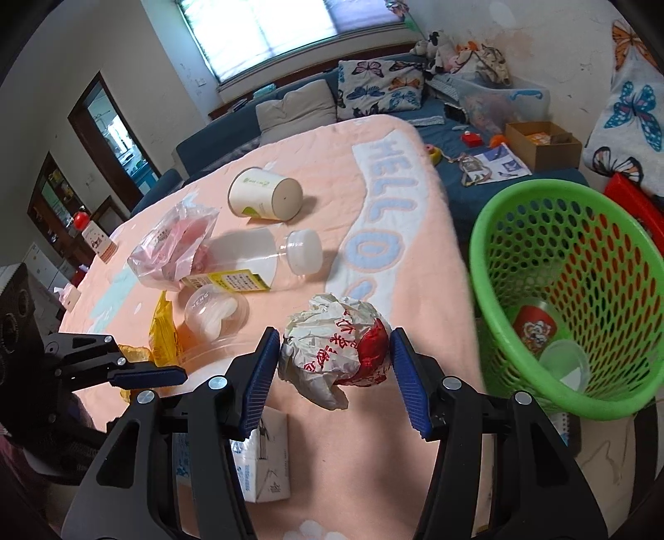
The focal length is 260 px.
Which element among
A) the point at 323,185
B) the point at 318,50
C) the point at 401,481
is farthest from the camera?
the point at 318,50

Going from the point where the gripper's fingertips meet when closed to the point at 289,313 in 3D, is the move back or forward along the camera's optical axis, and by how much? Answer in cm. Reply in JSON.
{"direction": "forward", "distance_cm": 8.8}

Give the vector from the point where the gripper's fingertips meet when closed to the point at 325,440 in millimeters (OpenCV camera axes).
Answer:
(-7, 75, 9)

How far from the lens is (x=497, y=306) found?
0.516 ft

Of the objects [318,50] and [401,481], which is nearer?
[401,481]

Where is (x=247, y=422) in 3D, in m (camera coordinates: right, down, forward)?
(-0.027, 0.048, 0.066)

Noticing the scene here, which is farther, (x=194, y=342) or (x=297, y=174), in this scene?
(x=297, y=174)

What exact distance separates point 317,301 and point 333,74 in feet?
6.37

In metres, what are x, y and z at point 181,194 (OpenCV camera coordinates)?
(-0.443, -0.214, 0.623)

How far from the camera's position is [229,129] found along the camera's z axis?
5.680 ft

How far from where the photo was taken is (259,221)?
0.34 m

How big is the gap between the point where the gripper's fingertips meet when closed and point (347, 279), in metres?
0.10

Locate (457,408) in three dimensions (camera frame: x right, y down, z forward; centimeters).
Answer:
(3.7, 4.2, 6.2)

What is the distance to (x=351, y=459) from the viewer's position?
125 millimetres

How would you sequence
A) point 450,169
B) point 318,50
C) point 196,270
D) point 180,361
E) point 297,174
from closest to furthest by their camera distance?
point 180,361, point 196,270, point 297,174, point 450,169, point 318,50

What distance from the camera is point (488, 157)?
74.8cm

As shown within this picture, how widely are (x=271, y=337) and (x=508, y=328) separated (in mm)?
153

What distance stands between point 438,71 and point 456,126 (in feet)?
2.16

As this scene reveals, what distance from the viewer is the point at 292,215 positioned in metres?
0.31

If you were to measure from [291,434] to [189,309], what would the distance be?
14.6 centimetres

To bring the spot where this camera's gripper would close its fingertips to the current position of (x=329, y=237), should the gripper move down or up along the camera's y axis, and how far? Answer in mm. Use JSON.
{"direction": "up", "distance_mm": 69}

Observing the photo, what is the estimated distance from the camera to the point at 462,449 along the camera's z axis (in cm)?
4.7

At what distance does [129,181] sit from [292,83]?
8.026ft

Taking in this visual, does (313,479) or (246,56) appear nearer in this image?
(313,479)

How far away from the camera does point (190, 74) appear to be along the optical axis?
1.58 m

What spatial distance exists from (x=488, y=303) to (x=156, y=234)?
14.48 inches

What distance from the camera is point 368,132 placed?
16.94 inches
